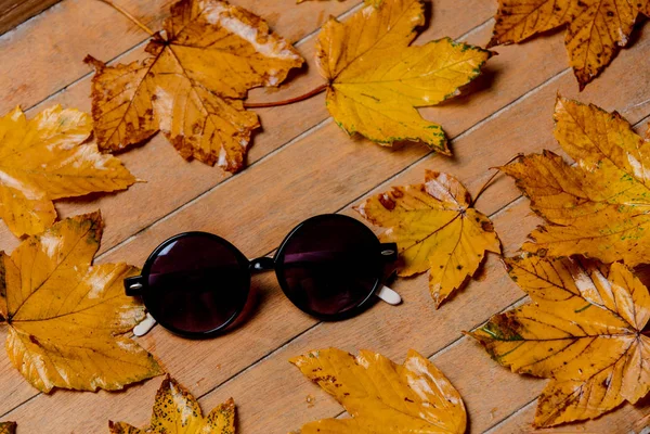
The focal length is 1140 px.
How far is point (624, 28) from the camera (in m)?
0.595
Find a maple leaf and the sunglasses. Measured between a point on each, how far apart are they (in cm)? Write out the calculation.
Maple leaf: pixel (574, 336), depth ≈ 57.2 cm
Sunglasses: pixel (298, 264), depth ≈ 58.8 cm
Gap across the image ≈ 14.3 cm
Depth gap = 58.8 - 57.2 = 1.6 cm
Total distance = sqrt(gap across the image^2 + depth gap^2) = sqrt(14.3^2 + 1.6^2) = 14.4 cm
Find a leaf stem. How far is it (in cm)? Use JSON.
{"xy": [286, 101], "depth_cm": 60.8}
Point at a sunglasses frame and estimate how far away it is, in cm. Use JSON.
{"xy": [264, 266], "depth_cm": 58.8}
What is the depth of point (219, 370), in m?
0.591
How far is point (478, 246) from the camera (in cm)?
58.8
